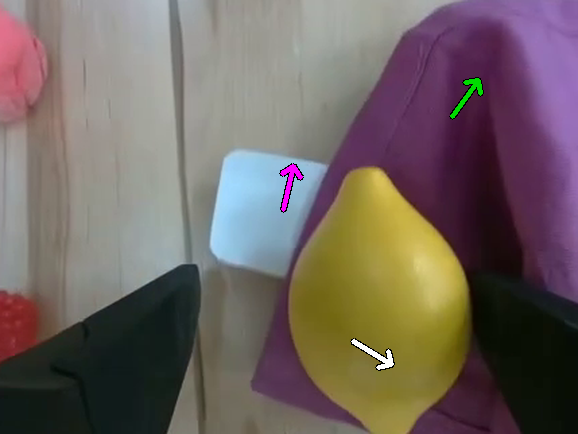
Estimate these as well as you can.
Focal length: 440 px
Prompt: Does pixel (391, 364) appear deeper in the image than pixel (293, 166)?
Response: No.

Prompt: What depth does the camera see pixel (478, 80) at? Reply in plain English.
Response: The estimated depth of pixel (478, 80) from the camera is 0.109 m.

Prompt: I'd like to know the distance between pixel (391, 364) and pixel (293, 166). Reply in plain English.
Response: The distance from pixel (391, 364) to pixel (293, 166) is 0.065 m.

